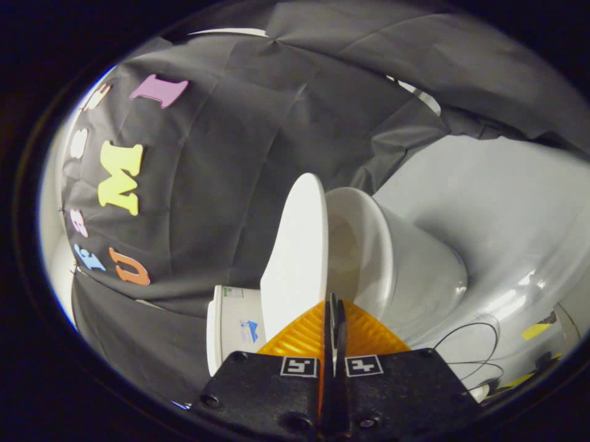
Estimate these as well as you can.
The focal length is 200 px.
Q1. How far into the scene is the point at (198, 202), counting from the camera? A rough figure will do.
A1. 89 centimeters

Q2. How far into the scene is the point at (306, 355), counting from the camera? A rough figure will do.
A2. 8 centimeters

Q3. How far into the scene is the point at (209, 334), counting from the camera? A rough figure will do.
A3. 41 centimeters

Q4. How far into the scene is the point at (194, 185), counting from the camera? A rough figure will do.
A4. 84 centimeters

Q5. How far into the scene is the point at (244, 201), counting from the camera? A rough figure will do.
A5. 96 centimeters

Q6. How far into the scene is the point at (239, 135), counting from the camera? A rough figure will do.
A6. 77 centimeters

